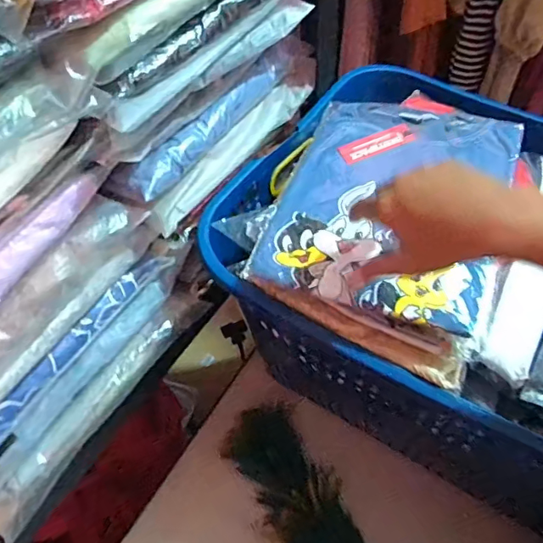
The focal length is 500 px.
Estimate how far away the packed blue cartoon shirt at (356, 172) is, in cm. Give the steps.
Opposite edges: (276, 200), (492, 263)
Actual span ~ 22.5 cm
Span in pixels = sqrt((492 - 276)**2 + (263 - 200)**2) = 225 px
Distance = focal length * actual span / span in pixels = 500 * 22.5 / 225 = 50.0 cm
